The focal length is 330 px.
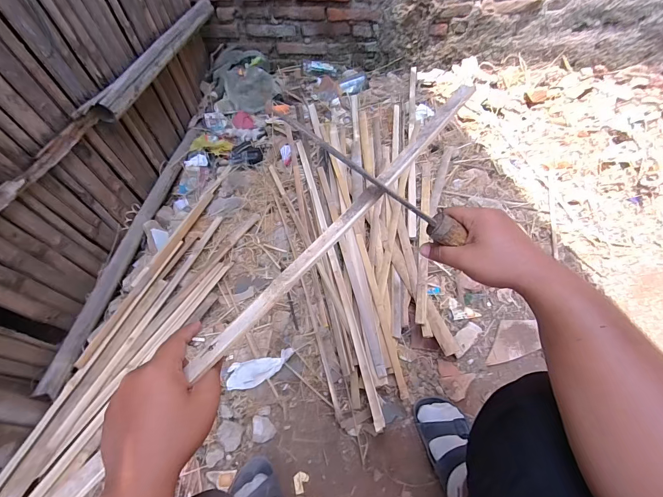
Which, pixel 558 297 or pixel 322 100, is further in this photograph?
pixel 322 100

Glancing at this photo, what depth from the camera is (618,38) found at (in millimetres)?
1262

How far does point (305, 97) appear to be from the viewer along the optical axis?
131.5 cm

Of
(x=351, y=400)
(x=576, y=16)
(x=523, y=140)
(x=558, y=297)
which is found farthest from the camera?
(x=576, y=16)

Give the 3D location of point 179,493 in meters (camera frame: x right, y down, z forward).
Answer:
(-0.299, 0.484, 0.651)

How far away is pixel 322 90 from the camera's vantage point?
1323mm

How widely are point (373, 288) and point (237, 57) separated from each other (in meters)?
1.156

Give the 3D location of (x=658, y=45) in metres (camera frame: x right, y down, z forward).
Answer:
(1.252, -0.776, 1.262)

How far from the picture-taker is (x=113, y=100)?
84.5cm

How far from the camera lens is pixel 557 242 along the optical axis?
0.899 m

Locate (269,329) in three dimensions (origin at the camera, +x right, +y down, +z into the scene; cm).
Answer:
(-15.8, 20.6, 83.6)

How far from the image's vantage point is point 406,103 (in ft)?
4.070

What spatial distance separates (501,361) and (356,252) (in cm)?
42.3

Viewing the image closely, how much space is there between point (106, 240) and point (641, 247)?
1.448 meters

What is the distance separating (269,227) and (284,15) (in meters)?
0.942

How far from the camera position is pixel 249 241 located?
95.4 cm

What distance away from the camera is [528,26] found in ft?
4.119

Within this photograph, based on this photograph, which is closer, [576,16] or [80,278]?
[80,278]

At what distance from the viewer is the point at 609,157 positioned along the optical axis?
1.002m

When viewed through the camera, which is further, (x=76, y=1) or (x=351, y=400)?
(x=76, y=1)

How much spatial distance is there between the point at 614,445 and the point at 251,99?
4.614 feet

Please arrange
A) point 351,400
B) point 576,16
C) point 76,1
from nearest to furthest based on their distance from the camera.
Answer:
1. point 351,400
2. point 76,1
3. point 576,16

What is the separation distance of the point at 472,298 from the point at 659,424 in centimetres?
59.5
